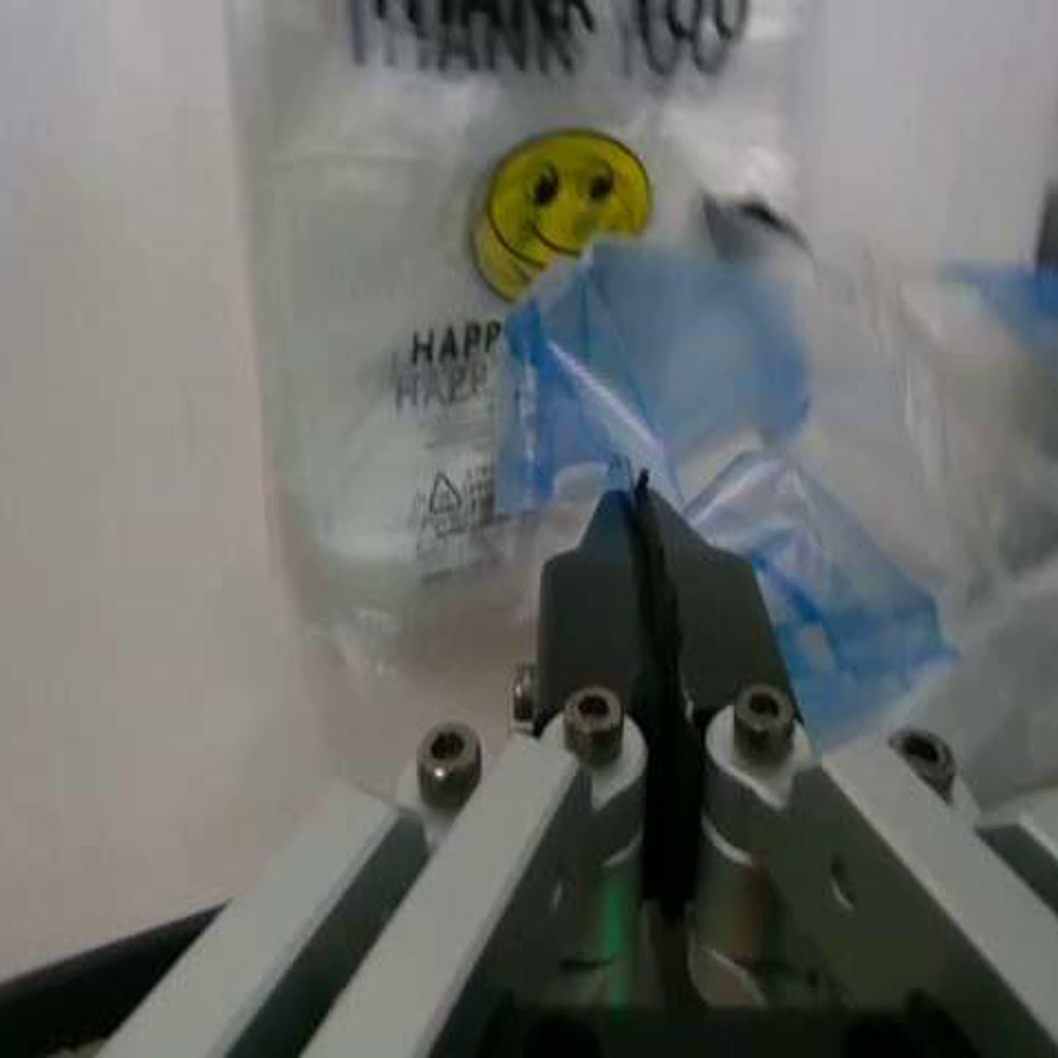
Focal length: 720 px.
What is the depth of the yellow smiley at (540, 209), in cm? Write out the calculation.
Physical size ≈ 11.1 cm
Edge pixels: (475, 243), (638, 159)
Size in pixels = √((638 - 475)² + (243 - 159)²) = 183 px
Depth = focal length × physical size / size in pixels = 720 × 11.1 / 183 = 43.7 cm
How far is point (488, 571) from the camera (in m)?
0.427
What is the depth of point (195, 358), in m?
0.395
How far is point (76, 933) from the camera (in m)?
0.450
